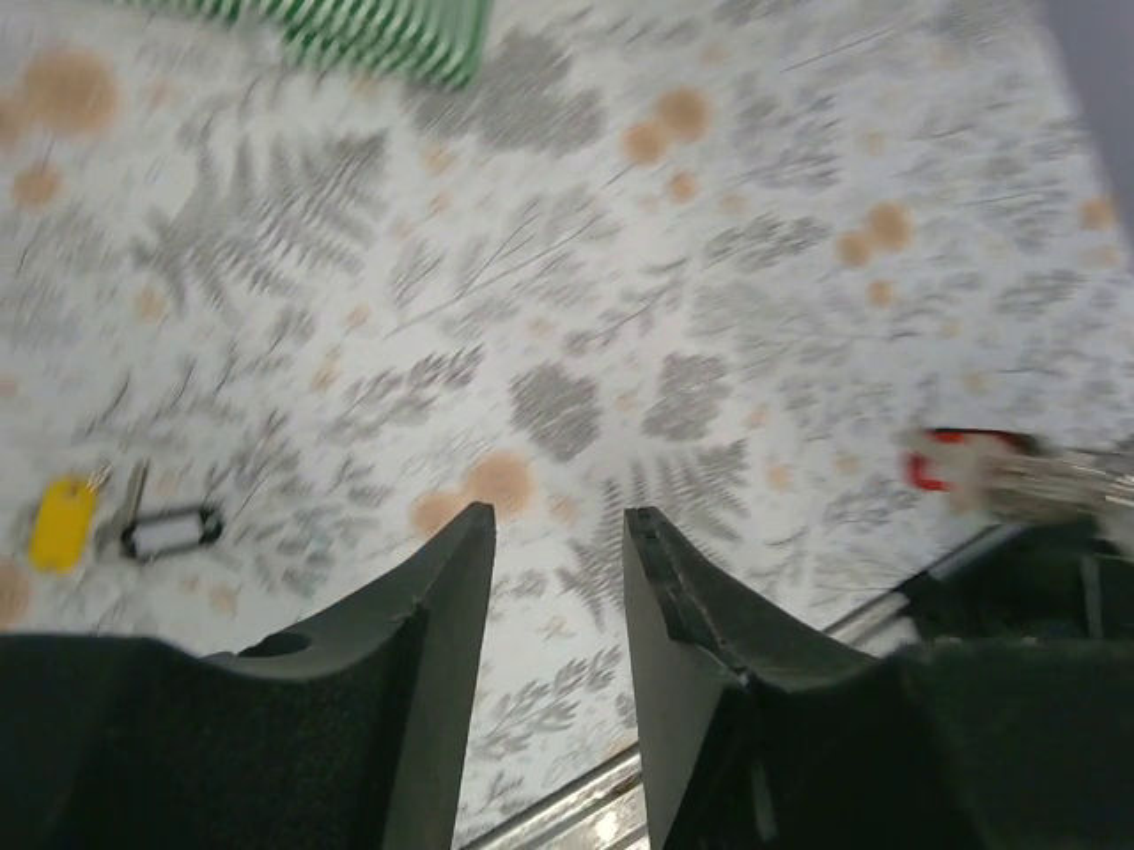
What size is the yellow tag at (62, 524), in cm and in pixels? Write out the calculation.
Actual size ≈ 4.8 cm
Edges: (49, 570), (76, 477)
Size in the image = √((76 - 49)² + (570 - 477)²) = 97 px
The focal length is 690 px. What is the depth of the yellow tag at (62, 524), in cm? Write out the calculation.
Depth = focal length · actual size / size in the image = 690 · 4.8 / 97 = 34.1 cm
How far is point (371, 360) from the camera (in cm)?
39.8
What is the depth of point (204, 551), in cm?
36.2
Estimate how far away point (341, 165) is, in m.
0.403
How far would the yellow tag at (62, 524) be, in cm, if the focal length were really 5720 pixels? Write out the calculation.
Depth = focal length · actual size / size in the image = 5720 · 4.8 / 97 = 283.1 cm
